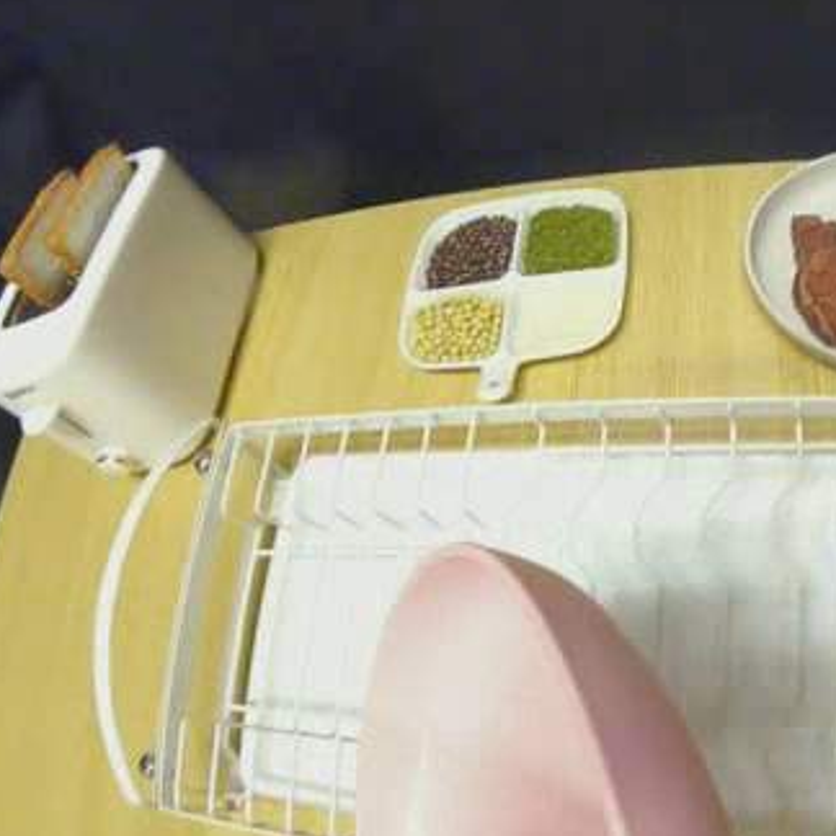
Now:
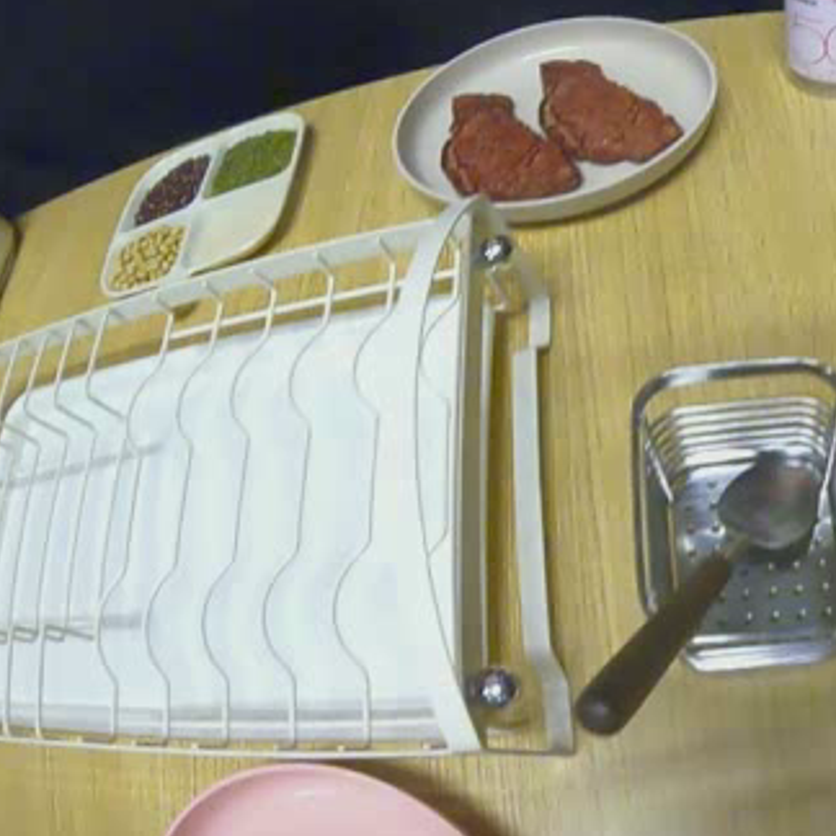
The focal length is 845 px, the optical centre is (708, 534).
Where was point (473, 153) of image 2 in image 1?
[827, 291]
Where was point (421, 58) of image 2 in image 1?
[737, 150]
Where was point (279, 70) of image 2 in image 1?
[570, 127]
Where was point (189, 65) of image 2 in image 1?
[467, 104]
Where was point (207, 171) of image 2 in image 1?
[513, 239]
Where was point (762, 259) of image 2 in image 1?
out of view
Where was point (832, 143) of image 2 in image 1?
out of view
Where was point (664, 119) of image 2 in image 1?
out of view
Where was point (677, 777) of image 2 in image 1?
out of view
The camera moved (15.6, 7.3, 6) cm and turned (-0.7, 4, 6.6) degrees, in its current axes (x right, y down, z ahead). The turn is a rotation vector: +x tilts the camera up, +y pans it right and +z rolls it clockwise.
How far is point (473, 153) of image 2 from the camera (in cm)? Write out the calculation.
Same point in image 1: (827, 291)
Lens distortion: too large to triangulate
Depth ≈ 43.2 cm
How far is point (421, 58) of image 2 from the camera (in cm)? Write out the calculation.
Same point in image 1: (737, 150)
Lens distortion: too large to triangulate
Depth ≈ 54.7 cm
